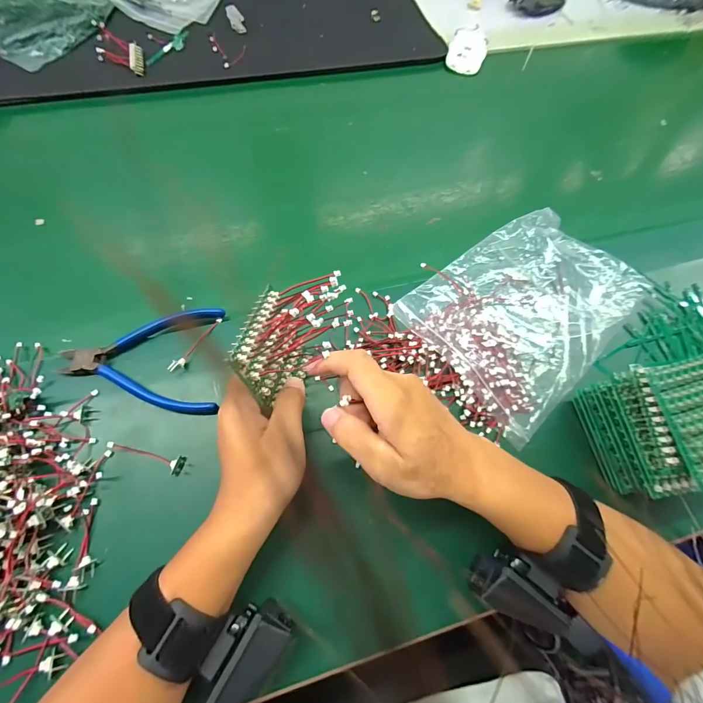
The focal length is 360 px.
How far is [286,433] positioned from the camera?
252 mm

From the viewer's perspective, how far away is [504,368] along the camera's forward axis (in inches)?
13.06

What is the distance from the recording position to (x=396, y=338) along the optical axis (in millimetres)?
338

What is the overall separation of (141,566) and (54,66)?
2.192 feet

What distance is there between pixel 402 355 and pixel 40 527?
0.31m

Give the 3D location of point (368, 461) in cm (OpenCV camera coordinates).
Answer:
(1.1, 7.0, 22.8)

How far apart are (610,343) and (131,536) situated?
1.551 feet

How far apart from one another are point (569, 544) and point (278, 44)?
737 millimetres

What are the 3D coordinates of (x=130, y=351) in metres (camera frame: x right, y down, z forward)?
(-0.205, 0.000, 0.331)

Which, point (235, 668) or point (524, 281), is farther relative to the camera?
point (524, 281)

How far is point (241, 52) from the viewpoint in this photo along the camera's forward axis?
0.54 m

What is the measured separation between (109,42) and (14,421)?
551 mm

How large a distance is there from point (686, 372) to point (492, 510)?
183 mm

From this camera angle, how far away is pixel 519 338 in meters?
0.37

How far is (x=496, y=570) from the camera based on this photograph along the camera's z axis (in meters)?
0.24

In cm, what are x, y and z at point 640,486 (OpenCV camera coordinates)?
(22.8, 10.7, 28.1)

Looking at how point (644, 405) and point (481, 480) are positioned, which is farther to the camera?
point (644, 405)

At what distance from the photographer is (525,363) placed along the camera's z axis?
353 mm

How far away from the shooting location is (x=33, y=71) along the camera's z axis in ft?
1.64

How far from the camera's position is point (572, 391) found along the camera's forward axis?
1.095ft

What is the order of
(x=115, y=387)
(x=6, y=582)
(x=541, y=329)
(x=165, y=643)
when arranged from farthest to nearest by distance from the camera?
(x=541, y=329) → (x=115, y=387) → (x=6, y=582) → (x=165, y=643)

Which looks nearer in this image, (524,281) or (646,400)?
(646,400)

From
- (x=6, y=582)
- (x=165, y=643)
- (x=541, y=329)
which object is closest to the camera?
(x=165, y=643)
